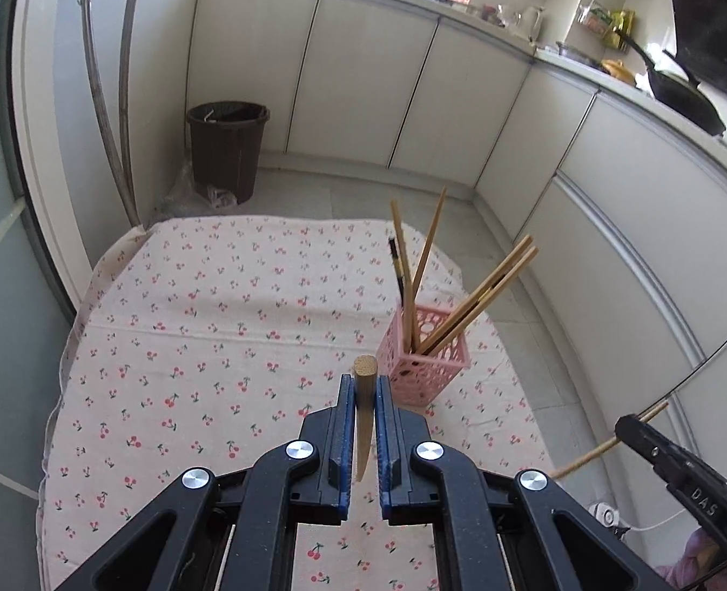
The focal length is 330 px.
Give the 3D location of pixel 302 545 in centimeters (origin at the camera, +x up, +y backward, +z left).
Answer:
(-23.3, -24.3, 5.8)

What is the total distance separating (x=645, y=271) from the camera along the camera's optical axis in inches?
22.82

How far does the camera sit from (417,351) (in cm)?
35.9

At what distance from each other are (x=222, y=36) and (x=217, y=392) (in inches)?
42.38

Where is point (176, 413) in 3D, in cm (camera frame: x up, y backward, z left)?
(-12.4, -29.9, 20.0)

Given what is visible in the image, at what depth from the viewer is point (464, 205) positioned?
140.4cm

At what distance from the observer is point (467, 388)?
41.8 centimetres

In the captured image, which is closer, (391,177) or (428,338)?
(428,338)

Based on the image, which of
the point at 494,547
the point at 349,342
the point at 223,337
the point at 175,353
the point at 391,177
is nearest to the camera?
the point at 494,547

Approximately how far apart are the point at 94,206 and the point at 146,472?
1.815 feet

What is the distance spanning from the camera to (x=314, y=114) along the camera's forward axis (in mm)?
1042

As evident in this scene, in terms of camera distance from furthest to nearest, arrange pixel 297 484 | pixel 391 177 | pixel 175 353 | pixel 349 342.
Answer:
pixel 391 177 > pixel 349 342 > pixel 175 353 > pixel 297 484

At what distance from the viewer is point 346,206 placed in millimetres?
1146

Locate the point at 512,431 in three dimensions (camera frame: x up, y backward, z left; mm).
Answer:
(-180, -385, -198)

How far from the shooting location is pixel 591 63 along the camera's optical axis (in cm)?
76.6

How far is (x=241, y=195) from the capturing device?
0.976 metres

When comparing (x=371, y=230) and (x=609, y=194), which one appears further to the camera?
(x=609, y=194)

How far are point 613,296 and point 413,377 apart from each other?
0.683m

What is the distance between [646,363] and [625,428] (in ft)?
2.073

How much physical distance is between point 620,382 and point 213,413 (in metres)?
0.862

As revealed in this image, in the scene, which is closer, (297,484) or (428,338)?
(297,484)

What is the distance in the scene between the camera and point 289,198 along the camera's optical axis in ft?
3.590

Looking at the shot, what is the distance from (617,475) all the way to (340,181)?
1.349 meters
